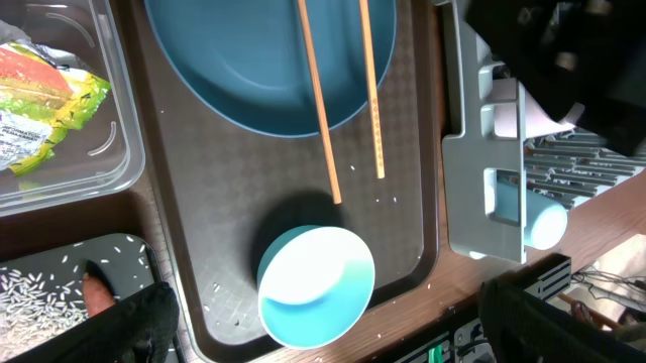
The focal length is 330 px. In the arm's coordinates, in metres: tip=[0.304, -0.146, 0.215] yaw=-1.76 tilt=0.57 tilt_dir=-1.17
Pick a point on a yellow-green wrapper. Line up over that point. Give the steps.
Yellow-green wrapper: at (45, 101)
Spot straight below the gripper: (205, 186)
Error right in the picture ≈ -0.097 m
Error up in the picture ≈ 0.064 m
Picture right, in the arm's axes = (cos(yaw), sin(yaw)) = (cos(-1.76), sin(-1.76)) = (-0.188, -0.982)
Picture up, in the arm's axes = (-sin(yaw), cos(yaw)) = (0.982, -0.188)
Move = error right · picture right + error up · picture up = -0.097 · (-0.188, -0.982) + 0.064 · (0.982, -0.188) = (0.081, 0.083) m
New position = tip + move = (0.304, -0.146) + (0.081, 0.083) = (0.385, -0.063) m
Length of the move = √(0.081² + 0.083²) = 0.116 m
Lined up before moving (within 0.02 m)? 0.116 ≥ 0.02, so no
